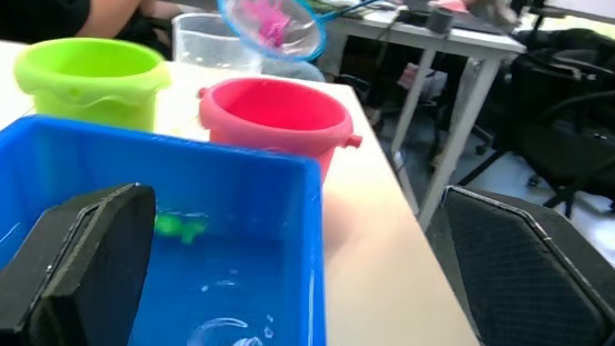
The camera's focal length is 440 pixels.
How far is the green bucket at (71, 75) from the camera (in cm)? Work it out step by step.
Actual span ≈ 10.0 cm
Edge pixels: (14, 67), (158, 89)
Span in pixels = √((158 − 14)² + (89 − 67)²) = 146 px
Distance from the camera = focal length × actual span ÷ span in pixels = 440 × 10.0 ÷ 146 = 30.1 cm
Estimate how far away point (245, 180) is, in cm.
27.9
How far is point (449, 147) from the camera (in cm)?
135.5
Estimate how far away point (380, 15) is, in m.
1.13
